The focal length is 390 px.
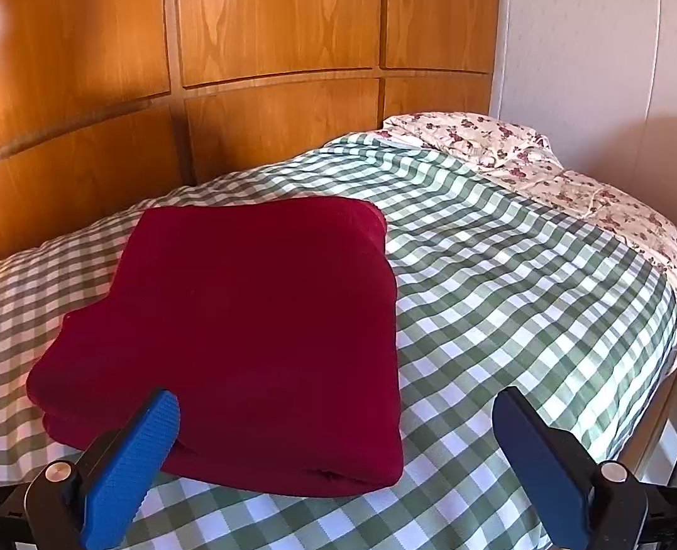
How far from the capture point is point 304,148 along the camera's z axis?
716 mm

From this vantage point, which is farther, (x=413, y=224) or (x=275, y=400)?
(x=413, y=224)

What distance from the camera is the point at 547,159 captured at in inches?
28.71

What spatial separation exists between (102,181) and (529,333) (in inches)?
23.63

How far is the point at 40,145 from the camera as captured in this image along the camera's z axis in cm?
42.1

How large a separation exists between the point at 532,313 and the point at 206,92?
55.9 centimetres

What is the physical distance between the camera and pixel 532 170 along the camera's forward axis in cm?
67.2

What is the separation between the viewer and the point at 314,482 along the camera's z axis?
0.177 m

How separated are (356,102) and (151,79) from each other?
0.410 meters

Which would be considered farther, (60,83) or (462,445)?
(60,83)

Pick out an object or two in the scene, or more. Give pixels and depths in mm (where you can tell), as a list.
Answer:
- white wall (650,21)
- flowered pillow (525,166): 688 mm

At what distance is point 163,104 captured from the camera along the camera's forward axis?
517 mm

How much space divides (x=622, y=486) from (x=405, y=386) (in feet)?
0.669

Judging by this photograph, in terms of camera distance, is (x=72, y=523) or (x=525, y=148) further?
(x=525, y=148)

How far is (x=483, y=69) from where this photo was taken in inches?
36.64

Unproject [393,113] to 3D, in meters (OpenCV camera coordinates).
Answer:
(0.123, -0.361, 0.809)

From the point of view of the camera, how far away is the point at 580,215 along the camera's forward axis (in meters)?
0.515

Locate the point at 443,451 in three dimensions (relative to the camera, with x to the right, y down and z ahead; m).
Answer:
(0.064, 0.107, 0.213)
